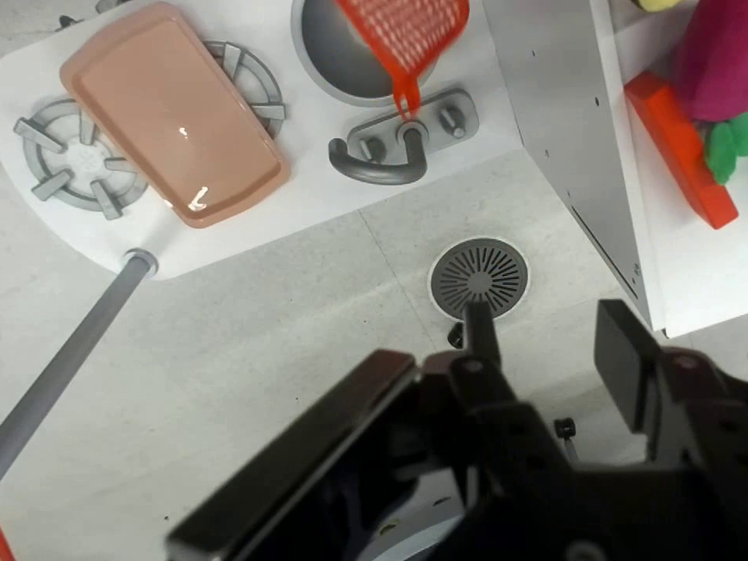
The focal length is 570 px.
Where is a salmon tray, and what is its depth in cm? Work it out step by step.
Position in the image: (175, 118)
Endpoints: (125, 156), (229, 79)
Size in the image = sqrt((229 - 125)^2 + (156 - 79)^2) = 129 px
True size ≈ 14.9 cm
Depth = focal length * true size / size in the image = 570 * 14.9 / 129 = 65.8 cm
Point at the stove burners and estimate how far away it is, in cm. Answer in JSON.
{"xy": [107, 203], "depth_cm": 67.7}
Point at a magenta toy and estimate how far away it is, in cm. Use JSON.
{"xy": [736, 59], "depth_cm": 24.1}
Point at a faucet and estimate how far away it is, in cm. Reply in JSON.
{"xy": [381, 173], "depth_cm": 51.8}
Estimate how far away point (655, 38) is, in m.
0.278
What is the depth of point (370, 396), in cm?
11.3
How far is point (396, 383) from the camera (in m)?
0.118
